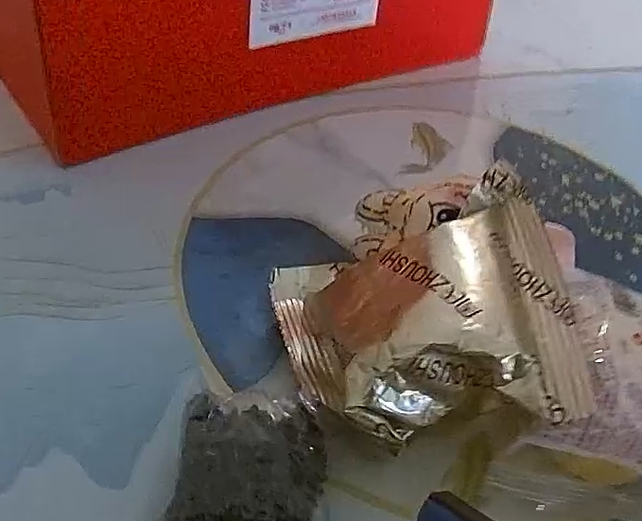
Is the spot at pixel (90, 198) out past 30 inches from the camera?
No.

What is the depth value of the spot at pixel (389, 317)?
8.1 inches.

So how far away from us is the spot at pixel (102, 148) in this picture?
12.7 inches.

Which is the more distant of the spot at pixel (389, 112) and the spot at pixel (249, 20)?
The spot at pixel (389, 112).

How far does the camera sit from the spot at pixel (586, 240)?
12.4 inches.

